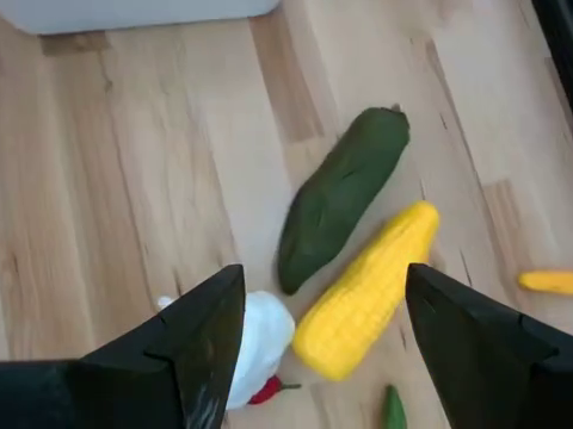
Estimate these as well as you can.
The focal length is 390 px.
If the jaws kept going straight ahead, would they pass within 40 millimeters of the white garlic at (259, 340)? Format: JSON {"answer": false}
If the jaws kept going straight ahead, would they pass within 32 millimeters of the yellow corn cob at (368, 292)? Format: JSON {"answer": false}
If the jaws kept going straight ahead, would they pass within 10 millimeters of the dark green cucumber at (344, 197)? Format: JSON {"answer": false}
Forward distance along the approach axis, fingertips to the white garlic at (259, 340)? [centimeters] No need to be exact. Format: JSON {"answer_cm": 6}
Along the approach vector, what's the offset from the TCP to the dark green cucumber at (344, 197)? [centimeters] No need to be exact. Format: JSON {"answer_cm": 12}
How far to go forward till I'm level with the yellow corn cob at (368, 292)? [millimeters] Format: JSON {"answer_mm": 87}
